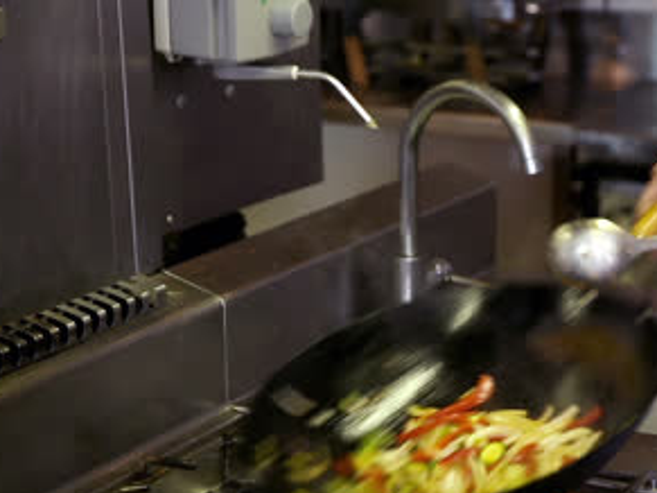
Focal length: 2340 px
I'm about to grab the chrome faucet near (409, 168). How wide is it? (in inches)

5.6in

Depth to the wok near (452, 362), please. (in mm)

2239mm

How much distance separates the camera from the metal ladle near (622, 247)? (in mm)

2151mm

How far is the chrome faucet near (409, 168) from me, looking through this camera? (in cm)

246.5cm

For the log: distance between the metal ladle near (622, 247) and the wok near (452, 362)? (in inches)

8.3in

